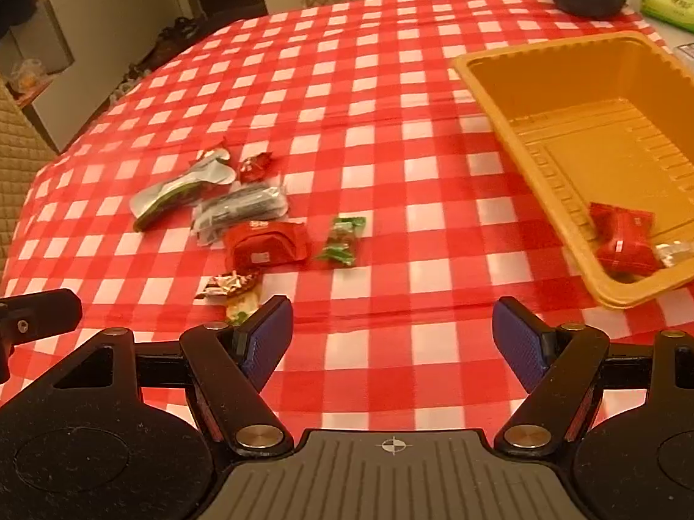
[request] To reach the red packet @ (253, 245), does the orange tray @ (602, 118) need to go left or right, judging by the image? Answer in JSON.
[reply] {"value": "left"}
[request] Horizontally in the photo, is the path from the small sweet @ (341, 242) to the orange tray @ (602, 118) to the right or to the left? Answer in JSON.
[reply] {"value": "right"}
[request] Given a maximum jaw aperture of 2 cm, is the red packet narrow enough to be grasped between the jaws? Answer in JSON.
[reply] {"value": false}
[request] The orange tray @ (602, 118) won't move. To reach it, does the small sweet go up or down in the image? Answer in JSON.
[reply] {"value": "up"}
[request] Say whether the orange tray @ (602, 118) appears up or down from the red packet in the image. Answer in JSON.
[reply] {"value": "up"}
